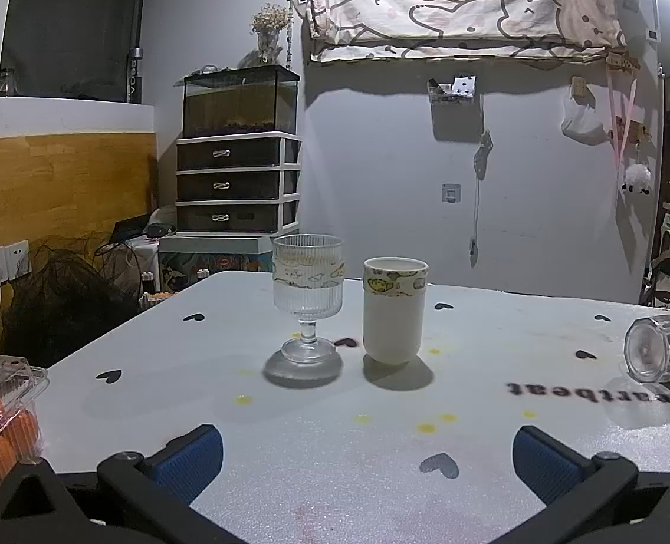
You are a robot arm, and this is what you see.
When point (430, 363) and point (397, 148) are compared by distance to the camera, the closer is point (430, 363).
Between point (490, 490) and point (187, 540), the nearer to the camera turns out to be point (187, 540).
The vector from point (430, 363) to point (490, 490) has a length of 20cm.
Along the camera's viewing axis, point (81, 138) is 109cm out.
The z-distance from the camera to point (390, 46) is 115cm.
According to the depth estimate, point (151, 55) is 137cm from the camera.
